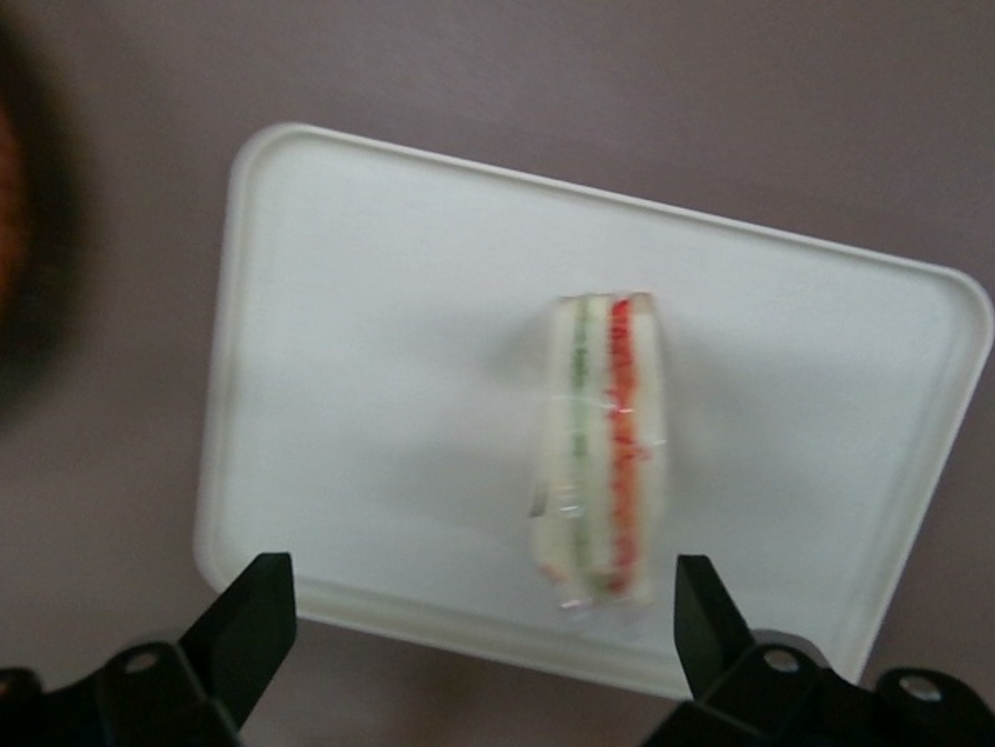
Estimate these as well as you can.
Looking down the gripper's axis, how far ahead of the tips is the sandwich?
~12.3 cm

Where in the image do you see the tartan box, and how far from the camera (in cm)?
can't see any tartan box

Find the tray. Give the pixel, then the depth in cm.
[369, 381], 34.5 cm

